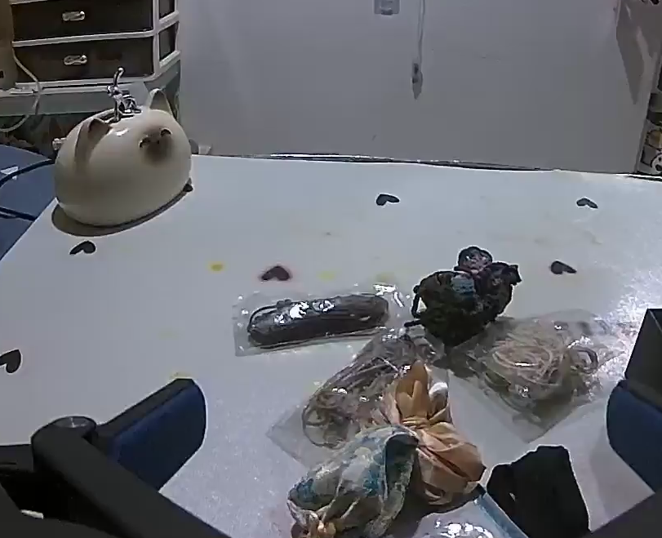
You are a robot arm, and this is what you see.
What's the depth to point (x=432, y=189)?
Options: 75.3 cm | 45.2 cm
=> 75.3 cm
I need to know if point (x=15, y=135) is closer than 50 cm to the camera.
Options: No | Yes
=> No
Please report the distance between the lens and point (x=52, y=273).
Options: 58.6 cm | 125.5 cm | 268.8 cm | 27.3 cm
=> 58.6 cm
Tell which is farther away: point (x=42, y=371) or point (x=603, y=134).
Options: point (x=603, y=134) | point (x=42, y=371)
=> point (x=603, y=134)
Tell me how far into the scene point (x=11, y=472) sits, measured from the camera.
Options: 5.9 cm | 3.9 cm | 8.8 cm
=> 8.8 cm
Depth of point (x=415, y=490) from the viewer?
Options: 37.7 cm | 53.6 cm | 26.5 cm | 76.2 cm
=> 37.7 cm
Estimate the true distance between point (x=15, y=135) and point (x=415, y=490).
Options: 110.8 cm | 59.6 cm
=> 110.8 cm
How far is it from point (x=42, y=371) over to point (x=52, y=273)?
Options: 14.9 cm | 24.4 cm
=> 14.9 cm
